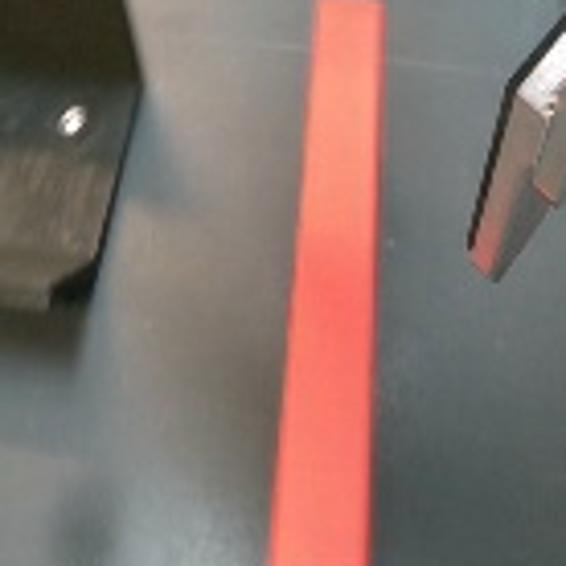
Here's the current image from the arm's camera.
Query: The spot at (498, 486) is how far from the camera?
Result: 0.229 m
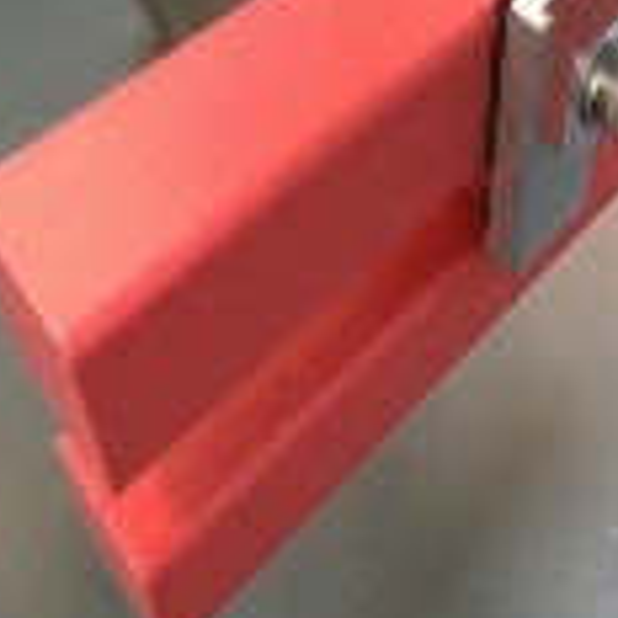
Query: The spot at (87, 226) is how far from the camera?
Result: 0.101 m
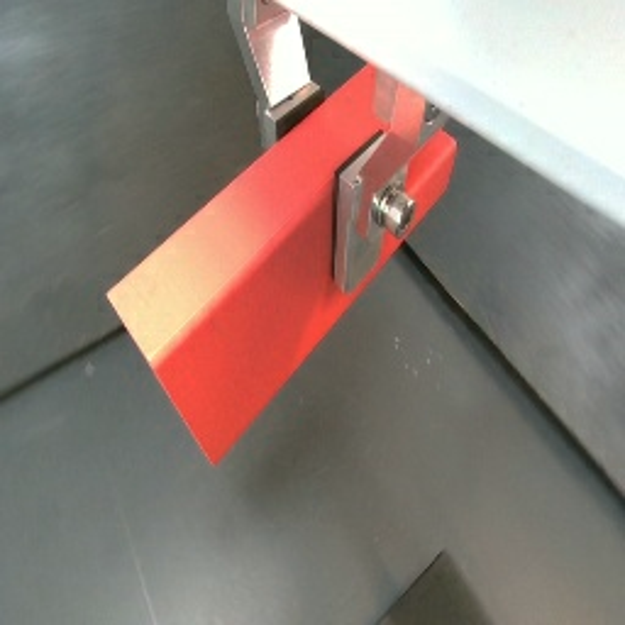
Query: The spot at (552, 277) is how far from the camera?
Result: 0.255 m
